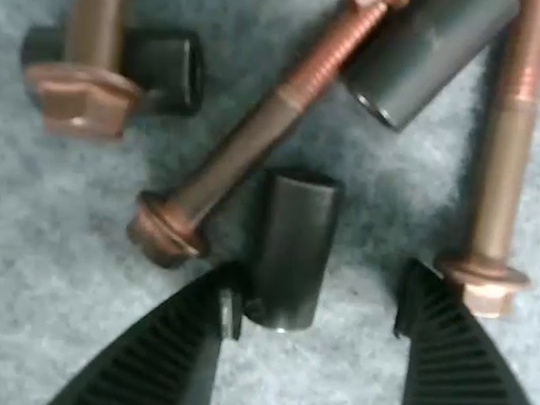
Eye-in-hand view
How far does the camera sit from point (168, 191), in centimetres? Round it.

Roughly 11 centimetres.

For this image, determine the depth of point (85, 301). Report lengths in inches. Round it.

Roughly 5 inches.

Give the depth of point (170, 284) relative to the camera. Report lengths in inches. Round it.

Roughly 5 inches.

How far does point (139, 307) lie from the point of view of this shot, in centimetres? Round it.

Roughly 12 centimetres.

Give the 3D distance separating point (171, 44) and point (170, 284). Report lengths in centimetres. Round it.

Roughly 6 centimetres.

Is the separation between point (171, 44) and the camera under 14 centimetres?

Yes.

